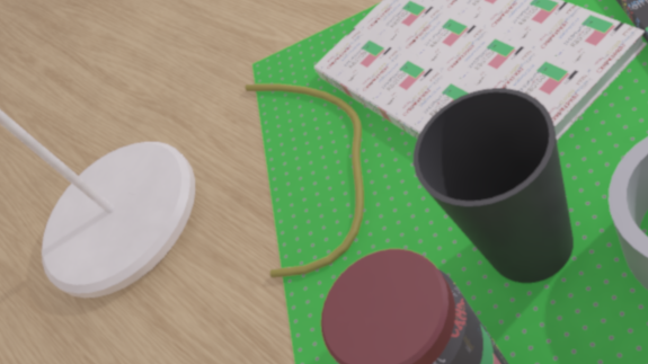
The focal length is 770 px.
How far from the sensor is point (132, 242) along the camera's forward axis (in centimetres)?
62.4

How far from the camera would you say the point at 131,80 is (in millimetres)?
791

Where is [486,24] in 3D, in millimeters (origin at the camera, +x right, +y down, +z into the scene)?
(127, -123, 593)

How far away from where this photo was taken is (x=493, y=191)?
1.581ft

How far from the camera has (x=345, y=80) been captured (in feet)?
2.056

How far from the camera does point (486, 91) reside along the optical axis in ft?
1.399

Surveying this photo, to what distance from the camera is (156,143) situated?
686 mm

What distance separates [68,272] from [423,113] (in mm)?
316

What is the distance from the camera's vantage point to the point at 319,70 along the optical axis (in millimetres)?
650

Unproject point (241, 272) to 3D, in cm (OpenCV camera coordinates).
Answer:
(-6.1, 6.7, 58.0)

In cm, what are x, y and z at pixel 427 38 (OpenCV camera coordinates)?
(8.3, -11.5, 61.2)

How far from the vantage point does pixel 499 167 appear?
47.0 cm

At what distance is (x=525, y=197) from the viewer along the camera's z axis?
1.273 ft

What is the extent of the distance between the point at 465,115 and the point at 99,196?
34.0 cm
